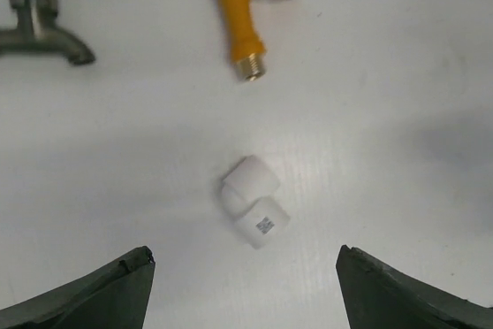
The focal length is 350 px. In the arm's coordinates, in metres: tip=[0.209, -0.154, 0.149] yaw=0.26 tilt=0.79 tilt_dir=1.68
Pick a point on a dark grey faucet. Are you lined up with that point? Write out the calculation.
Dark grey faucet: pixel (37, 34)
Where the gripper would land if lowered vertically: (223, 216)
Offset right in the picture ≈ -0.128 m
Offset up in the picture ≈ 0.131 m
Picture right, in the arm's axes = (cos(yaw), sin(yaw)) = (cos(0.26), sin(0.26)) = (0.966, 0.257)
Picture up, in the arm's axes = (-sin(yaw), cos(yaw)) = (-0.257, 0.966)
Move = offset right × picture right + offset up × picture up = -0.128 × (0.966, 0.257) + 0.131 × (-0.257, 0.966) = (-0.157, 0.094) m
New position = tip + move = (0.209, -0.154) + (-0.157, 0.094) = (0.052, -0.060) m
Length of the move = √((-0.157)² + 0.094²) = 0.183 m
Lined up (within 0.02 m)? 0.183 ≥ 0.02, so no
